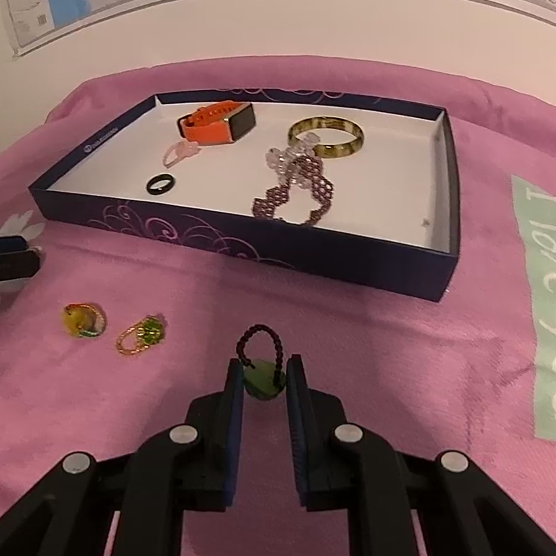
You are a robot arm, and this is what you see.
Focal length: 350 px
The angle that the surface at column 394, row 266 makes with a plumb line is 2°.
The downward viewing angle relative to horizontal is 48°.
